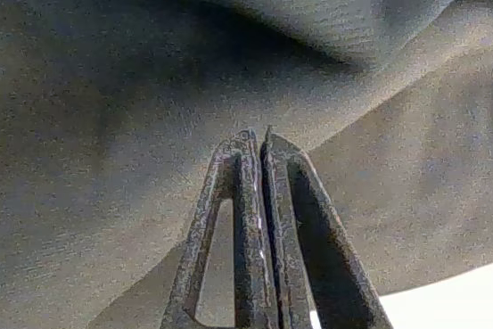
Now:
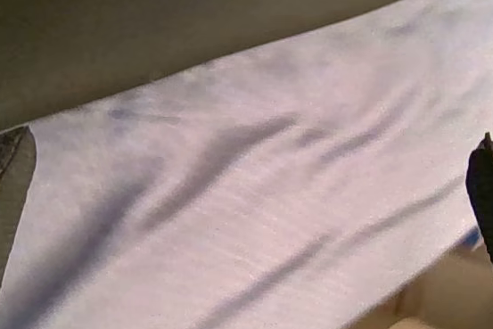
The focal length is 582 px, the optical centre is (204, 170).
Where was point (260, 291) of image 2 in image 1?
out of view
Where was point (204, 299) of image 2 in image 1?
out of view
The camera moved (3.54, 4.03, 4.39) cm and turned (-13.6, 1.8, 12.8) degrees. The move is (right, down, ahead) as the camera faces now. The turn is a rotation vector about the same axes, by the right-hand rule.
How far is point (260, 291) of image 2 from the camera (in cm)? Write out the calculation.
In image 1: out of view, so can't triangulate
Depth by eye ≈ 33.3 cm
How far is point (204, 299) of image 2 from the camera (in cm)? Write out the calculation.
In image 1: out of view, so can't triangulate
Depth by eye ≈ 29.8 cm
